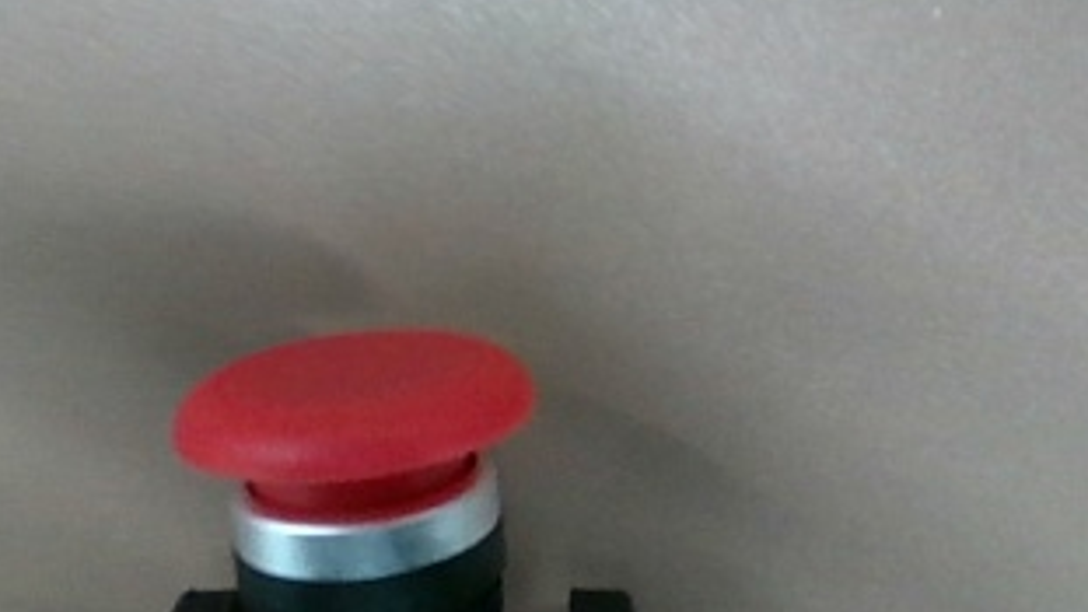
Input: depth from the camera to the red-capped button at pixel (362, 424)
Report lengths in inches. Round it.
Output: Approximately 6 in.
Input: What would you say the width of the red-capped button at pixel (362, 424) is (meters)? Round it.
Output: Approximately 0.04 m.
